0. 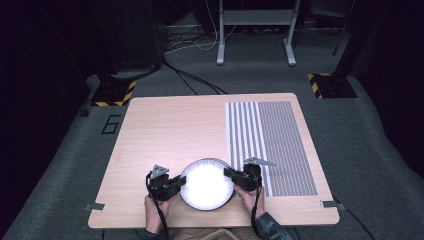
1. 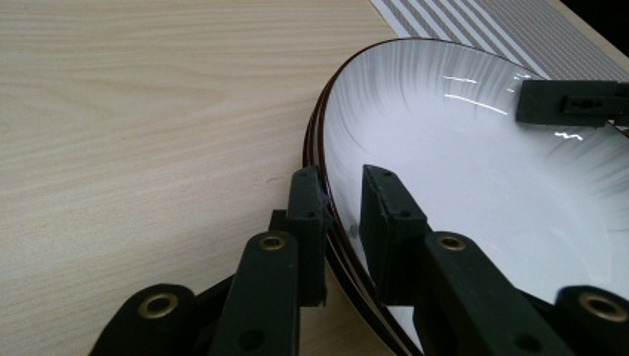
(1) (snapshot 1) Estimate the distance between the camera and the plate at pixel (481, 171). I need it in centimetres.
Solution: 18.4 centimetres
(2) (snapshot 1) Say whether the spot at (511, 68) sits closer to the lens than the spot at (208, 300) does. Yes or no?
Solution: no
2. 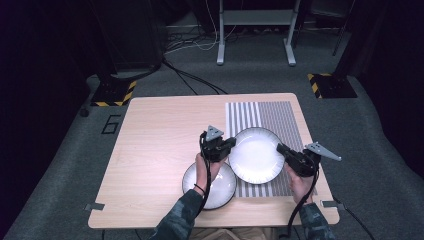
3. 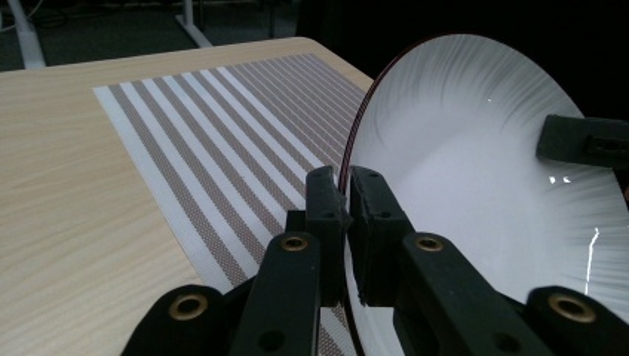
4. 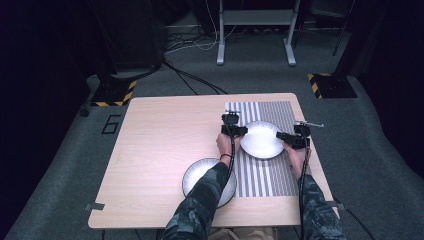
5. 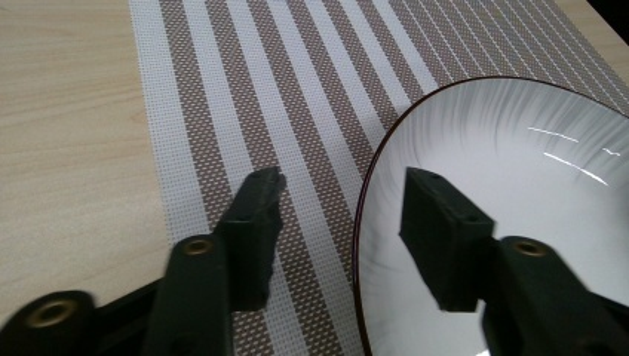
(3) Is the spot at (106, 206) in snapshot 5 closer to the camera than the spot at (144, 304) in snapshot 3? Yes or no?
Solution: yes
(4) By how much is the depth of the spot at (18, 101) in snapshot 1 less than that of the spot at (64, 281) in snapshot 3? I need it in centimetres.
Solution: 4.9 centimetres
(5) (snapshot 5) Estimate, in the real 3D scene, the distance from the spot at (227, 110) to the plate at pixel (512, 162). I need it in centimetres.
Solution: 14.2 centimetres
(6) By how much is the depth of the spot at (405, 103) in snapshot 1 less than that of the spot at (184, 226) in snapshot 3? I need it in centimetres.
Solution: 5.3 centimetres
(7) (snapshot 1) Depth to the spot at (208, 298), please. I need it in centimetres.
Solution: 6.5 centimetres
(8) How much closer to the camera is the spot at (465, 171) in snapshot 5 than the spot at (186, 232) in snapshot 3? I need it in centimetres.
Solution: 8.0 centimetres
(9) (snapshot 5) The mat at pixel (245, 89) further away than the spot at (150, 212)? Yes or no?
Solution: yes
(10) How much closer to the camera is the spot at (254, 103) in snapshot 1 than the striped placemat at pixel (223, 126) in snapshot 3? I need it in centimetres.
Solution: 14.4 centimetres
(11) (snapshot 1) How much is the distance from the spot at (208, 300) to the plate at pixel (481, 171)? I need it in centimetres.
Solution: 17.0 centimetres
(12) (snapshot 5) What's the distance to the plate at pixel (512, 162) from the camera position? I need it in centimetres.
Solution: 16.1 centimetres
